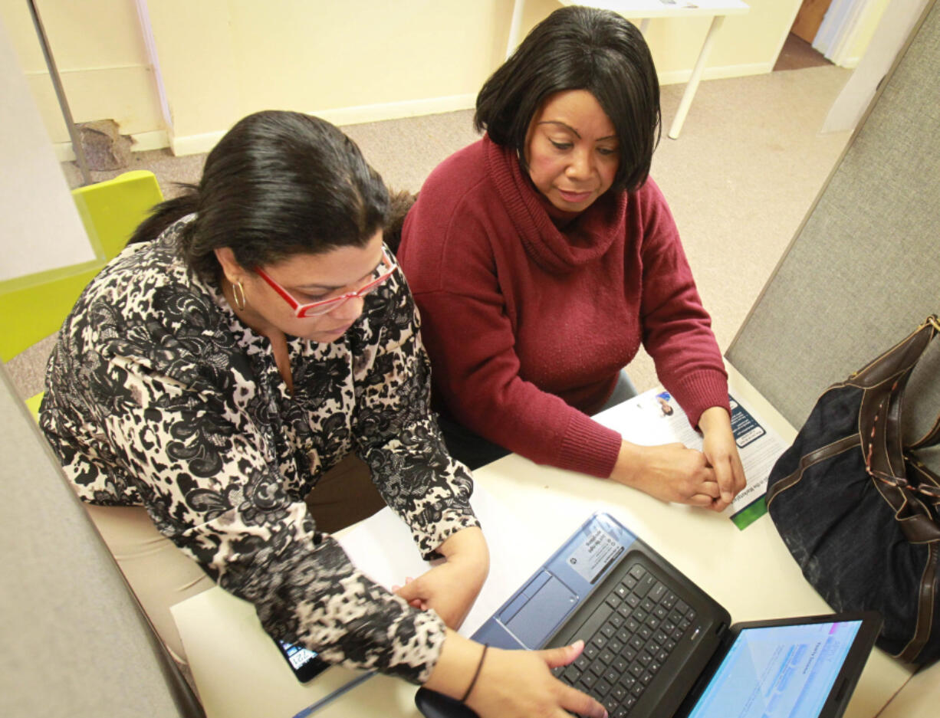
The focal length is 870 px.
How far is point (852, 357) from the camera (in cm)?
115.6
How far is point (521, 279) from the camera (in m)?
1.17
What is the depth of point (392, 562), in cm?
100.8
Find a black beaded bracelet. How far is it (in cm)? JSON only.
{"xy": [475, 673], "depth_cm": 88.5}
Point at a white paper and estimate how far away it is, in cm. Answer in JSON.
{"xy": [404, 558], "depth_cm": 101.6}
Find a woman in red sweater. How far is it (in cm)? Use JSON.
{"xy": [564, 270], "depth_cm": 119.9}
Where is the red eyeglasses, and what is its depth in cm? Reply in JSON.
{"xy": [337, 299], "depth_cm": 90.8}
